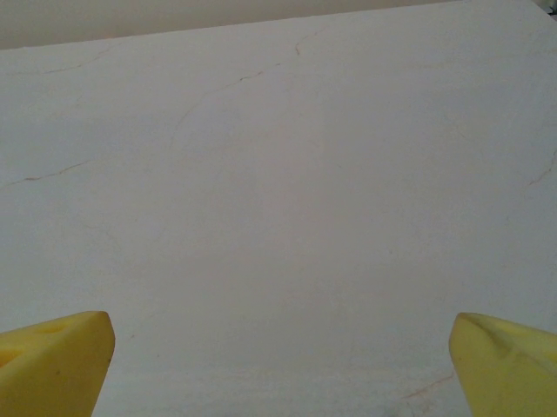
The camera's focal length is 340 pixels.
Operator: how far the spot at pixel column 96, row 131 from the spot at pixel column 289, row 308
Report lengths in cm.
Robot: 22.3 centimeters
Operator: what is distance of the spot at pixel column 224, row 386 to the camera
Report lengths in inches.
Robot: 5.9 inches
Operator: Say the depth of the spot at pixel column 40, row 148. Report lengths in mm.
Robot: 276 millimeters
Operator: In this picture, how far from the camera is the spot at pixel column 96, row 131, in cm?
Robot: 28.2 centimeters
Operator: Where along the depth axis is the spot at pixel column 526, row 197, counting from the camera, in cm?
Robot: 19.6 centimeters
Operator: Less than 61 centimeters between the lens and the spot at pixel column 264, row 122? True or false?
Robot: true
